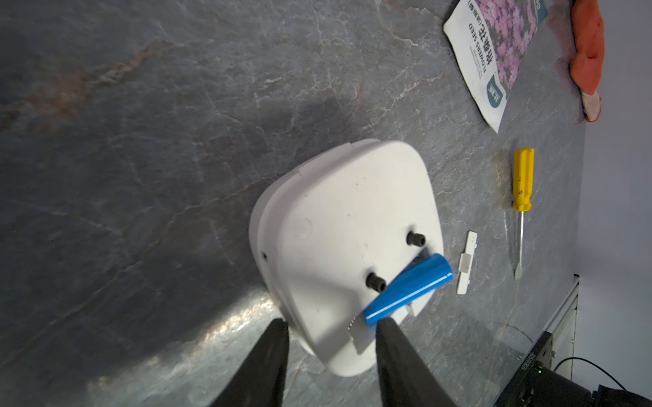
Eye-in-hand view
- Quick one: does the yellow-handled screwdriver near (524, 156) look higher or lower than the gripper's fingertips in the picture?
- The yellow-handled screwdriver near (524, 156) is higher in the picture.
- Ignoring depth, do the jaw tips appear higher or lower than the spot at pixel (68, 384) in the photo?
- In the photo, the jaw tips appear higher than the spot at pixel (68, 384).
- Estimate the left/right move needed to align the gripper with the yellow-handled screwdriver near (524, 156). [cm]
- Close to 21.1 cm to the right.
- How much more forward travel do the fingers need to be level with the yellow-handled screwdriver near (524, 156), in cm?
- Something like 17.9 cm.
